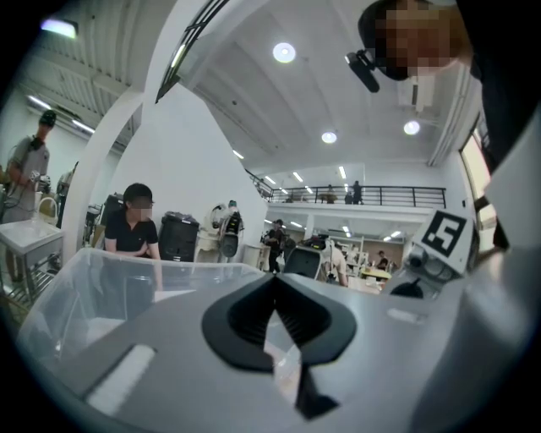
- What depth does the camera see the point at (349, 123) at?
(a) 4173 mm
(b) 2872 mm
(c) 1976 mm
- (a) 4173 mm
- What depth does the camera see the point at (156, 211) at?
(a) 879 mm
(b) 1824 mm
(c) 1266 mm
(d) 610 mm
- (b) 1824 mm
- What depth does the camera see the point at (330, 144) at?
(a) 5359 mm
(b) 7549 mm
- (a) 5359 mm
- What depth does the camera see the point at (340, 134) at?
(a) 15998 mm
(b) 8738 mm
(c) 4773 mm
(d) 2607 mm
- (c) 4773 mm
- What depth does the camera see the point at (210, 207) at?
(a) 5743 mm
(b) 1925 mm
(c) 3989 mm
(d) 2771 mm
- (d) 2771 mm
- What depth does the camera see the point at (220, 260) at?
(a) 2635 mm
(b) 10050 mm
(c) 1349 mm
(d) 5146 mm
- (a) 2635 mm
